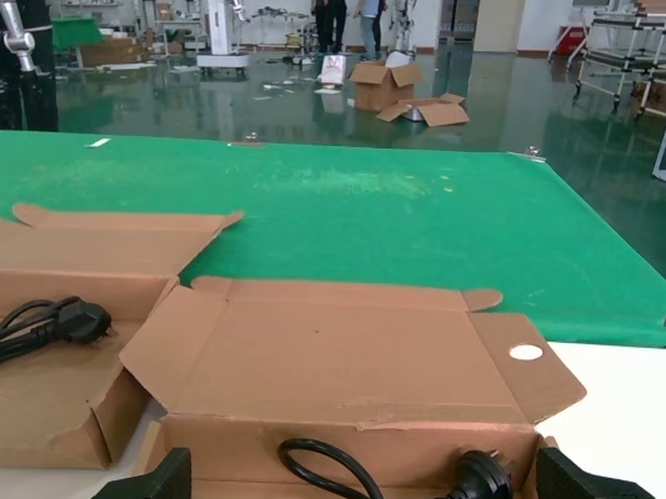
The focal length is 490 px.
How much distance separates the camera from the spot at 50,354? About 43 cm.
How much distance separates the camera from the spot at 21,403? About 37 cm.
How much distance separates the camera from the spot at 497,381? About 35 cm.
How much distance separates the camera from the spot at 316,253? About 58 cm.
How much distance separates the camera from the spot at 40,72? About 260 cm.
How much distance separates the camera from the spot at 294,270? About 55 cm.
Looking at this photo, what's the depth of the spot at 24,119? About 250 cm.
